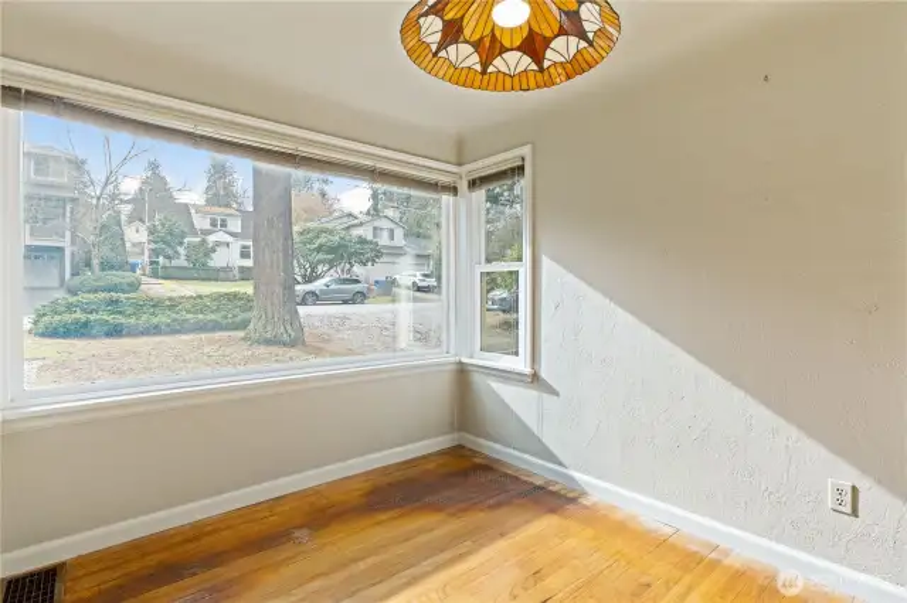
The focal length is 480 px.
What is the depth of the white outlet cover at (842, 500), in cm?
183.7
